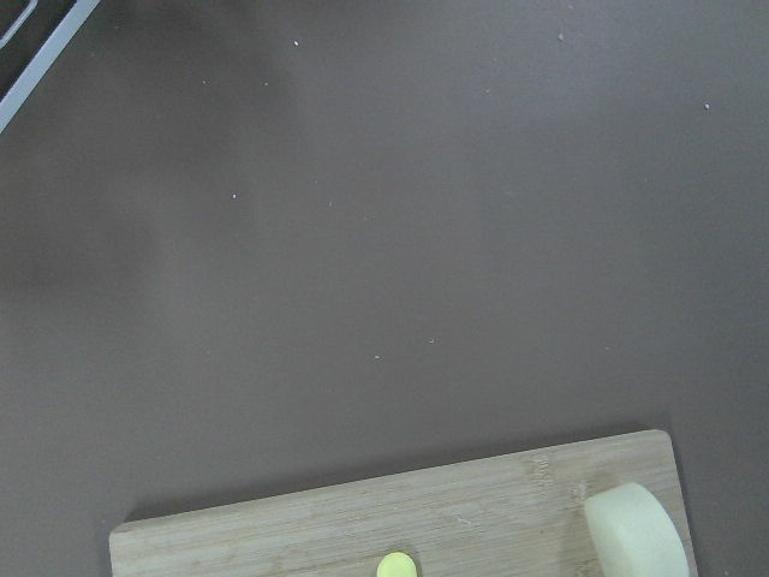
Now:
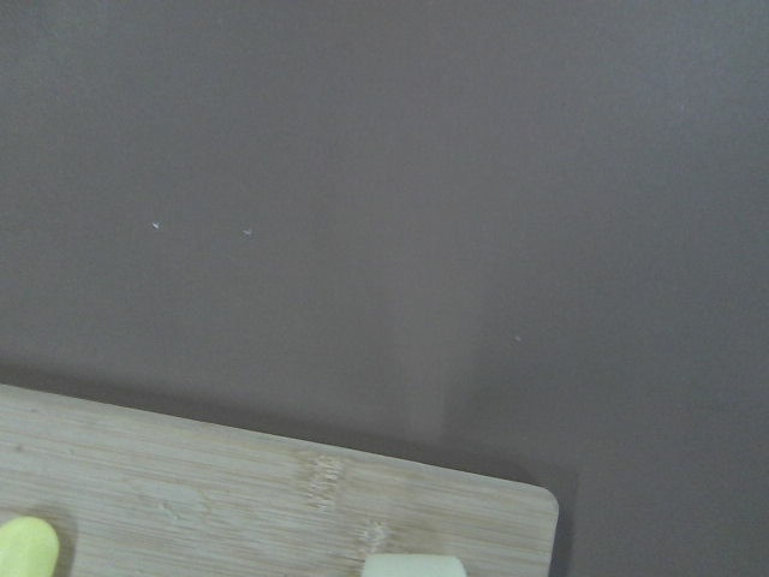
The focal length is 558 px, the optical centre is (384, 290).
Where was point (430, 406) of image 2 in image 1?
[575, 407]
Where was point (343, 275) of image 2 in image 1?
[497, 348]
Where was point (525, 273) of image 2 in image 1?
[597, 310]
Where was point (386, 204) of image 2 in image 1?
[505, 298]
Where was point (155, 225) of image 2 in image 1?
[377, 357]
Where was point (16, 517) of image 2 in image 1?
[382, 558]
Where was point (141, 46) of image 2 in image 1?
[328, 253]
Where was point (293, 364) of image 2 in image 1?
[489, 411]
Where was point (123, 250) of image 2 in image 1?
[365, 380]
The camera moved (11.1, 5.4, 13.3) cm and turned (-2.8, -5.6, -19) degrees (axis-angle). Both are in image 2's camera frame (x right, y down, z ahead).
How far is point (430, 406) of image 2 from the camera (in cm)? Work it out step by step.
Same point in image 1: (575, 407)
Lens distortion: small
Without the rotation = (575, 407) rotated by (2.8, 5.6, 19) degrees = (588, 449)
Disparity in x = 588 − 430 = 158 px
Pixels from centre = 588 − 384 = 204 px
Depth = (focal length × move right − pixels from centre × move ahead) ÷ disparity = (558 × 11.1 − 204 × 13.3) ÷ 158 = (6193.8 − 2713.2) ÷ 158 = 3480.6 ÷ 158 = 22.0 cm
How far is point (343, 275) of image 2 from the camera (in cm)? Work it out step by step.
Same point in image 1: (497, 348)
Lens distortion: small
Without the rotation = (497, 348) rotated by (2.8, 5.6, 19) degrees = (532, 365)
Disparity in x = 532 − 343 = 189 px
Pixels from centre = 532 − 384 = 148 px
Depth = (focal length × move right − pixels from centre × move ahead) ÷ disparity = (558 × 11.1 − 148 × 13.3) ÷ 189 = (6193.8 − 1968.4) ÷ 189 = 4225.4 ÷ 189 = 22.4 cm
